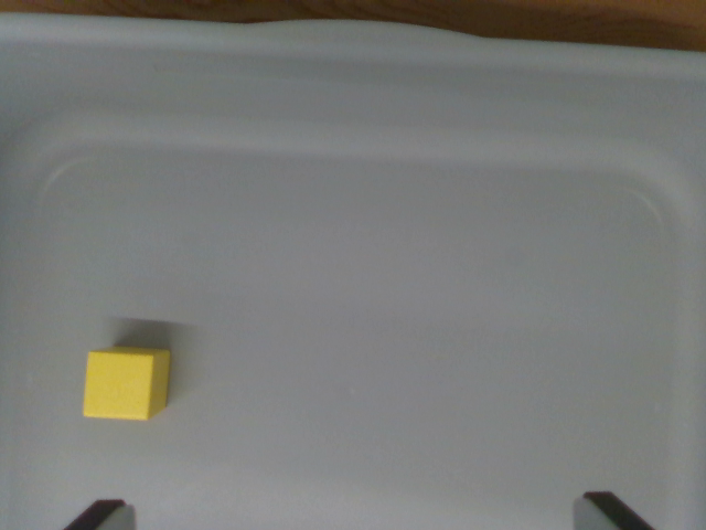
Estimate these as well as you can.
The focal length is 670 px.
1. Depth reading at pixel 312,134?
~50.4 centimeters
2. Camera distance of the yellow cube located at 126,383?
~45.5 centimeters
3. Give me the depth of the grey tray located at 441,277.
~50.6 centimeters
